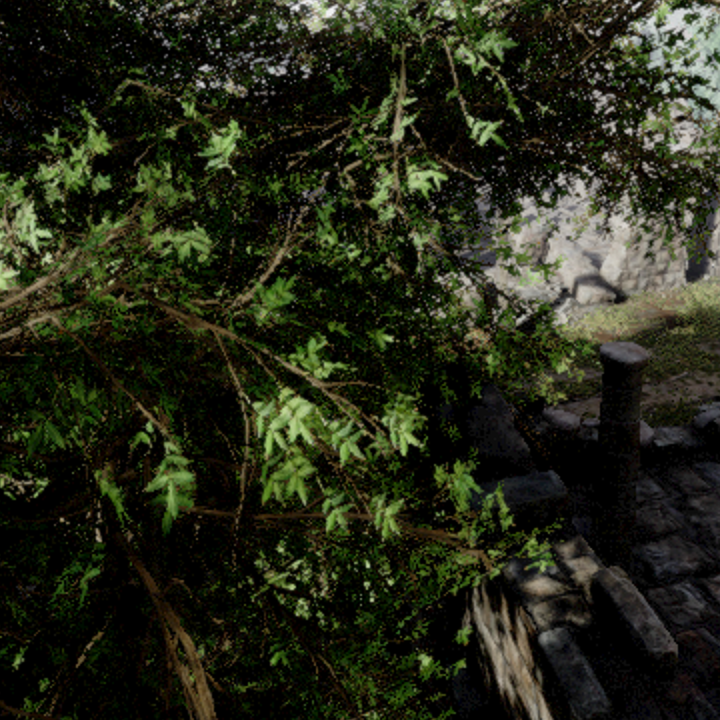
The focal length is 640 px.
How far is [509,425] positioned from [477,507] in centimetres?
129

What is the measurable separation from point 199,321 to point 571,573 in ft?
13.9

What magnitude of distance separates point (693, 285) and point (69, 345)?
2730cm

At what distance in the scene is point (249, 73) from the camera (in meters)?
4.81

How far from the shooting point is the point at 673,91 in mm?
3255

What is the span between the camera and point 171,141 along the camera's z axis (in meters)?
3.00

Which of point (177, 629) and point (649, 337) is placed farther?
point (649, 337)

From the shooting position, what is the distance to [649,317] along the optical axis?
2333 centimetres

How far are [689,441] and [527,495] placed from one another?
949 centimetres

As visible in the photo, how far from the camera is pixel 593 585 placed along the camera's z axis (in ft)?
14.6

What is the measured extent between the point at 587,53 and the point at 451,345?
4338 millimetres

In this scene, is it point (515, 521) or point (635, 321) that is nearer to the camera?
point (515, 521)

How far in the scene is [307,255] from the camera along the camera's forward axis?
232 cm

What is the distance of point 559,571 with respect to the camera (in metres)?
4.75

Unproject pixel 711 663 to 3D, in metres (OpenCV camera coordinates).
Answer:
(4.70, 4.01, 9.16)

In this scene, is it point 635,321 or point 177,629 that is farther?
point 635,321

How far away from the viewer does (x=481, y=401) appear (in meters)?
6.55

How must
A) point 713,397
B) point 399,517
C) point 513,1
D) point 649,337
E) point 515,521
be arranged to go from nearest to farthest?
point 399,517
point 513,1
point 515,521
point 713,397
point 649,337

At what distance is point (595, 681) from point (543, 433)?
28.2 feet

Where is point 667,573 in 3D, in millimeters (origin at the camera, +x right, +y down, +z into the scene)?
(4801, 3283, 10561)

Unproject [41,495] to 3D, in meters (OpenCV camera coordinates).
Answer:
(-0.83, 0.34, 1.66)

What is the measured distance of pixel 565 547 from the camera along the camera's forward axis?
495cm

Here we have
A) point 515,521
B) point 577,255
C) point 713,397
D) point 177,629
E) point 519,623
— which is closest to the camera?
point 177,629
